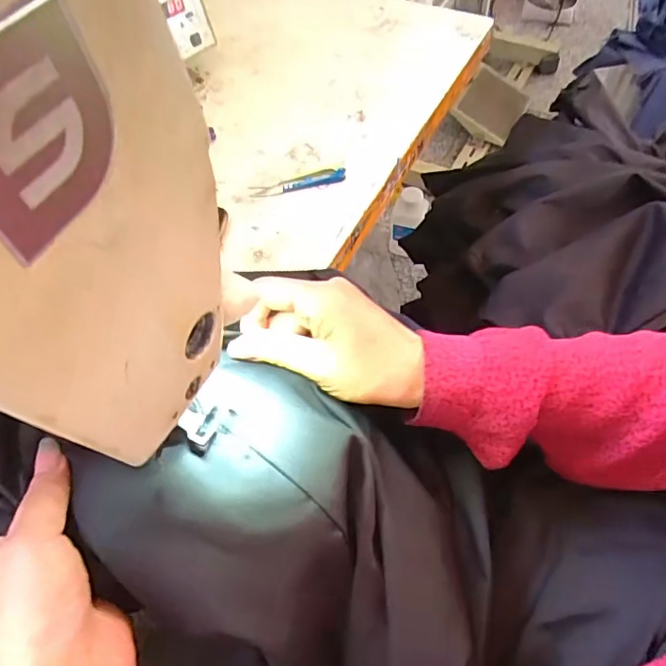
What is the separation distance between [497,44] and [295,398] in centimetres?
183.6

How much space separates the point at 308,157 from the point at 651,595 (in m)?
0.50

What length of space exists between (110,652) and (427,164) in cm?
150.8

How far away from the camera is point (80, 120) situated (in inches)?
4.09

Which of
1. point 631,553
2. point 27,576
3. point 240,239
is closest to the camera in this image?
point 27,576

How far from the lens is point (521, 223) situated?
2.440 feet

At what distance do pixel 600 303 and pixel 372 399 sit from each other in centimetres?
46.8

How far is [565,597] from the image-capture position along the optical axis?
363 millimetres

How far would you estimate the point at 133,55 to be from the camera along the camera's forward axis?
0.364ft

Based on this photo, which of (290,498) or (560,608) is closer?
(290,498)

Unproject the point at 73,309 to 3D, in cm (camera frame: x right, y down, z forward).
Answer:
(-5.8, -0.5, 11.9)

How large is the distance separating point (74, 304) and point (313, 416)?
7.42 inches

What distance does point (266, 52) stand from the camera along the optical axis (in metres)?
0.73

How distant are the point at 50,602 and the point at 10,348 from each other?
0.16 meters

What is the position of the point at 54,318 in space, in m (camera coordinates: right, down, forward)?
(-0.061, -0.003, 0.116)

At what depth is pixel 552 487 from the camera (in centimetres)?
41.7

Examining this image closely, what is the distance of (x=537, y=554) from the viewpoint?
396 mm

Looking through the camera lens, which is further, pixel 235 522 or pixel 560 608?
pixel 560 608

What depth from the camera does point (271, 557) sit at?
0.25 metres

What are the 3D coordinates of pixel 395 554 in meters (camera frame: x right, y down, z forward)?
(0.034, 0.119, 0.282)

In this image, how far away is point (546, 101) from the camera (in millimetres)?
1683

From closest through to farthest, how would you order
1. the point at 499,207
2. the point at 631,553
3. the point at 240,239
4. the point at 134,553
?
1. the point at 134,553
2. the point at 631,553
3. the point at 240,239
4. the point at 499,207

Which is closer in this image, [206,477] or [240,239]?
[206,477]
